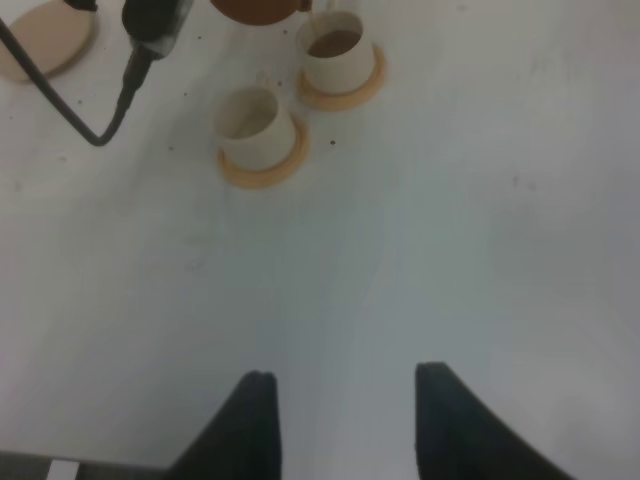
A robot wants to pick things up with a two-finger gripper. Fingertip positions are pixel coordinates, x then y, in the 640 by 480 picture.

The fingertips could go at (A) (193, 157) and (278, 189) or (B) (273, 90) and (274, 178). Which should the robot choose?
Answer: B

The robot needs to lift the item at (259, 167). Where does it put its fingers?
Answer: [[207, 160], [307, 109]]

